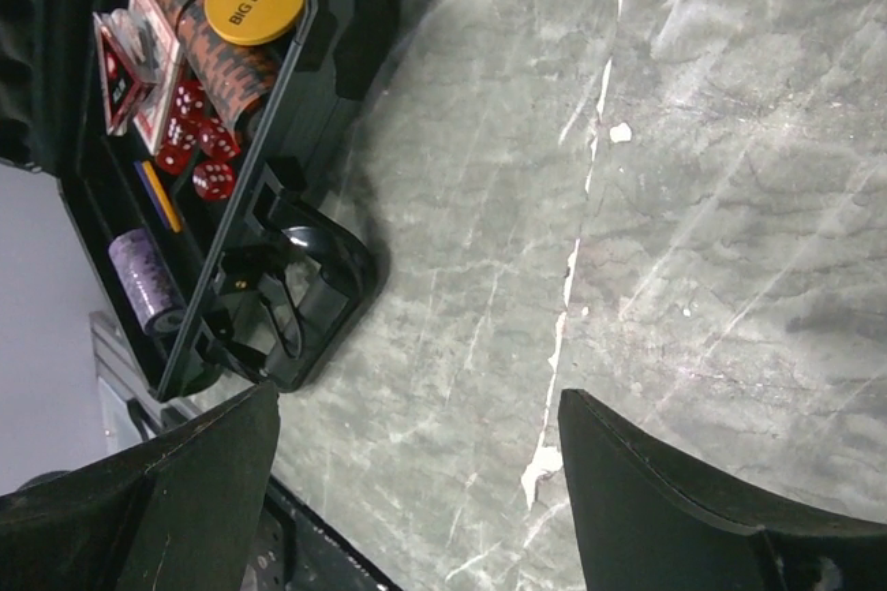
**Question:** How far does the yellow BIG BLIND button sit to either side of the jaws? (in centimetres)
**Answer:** 7.5 centimetres to the left

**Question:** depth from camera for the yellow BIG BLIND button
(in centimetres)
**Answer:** 26.0 centimetres

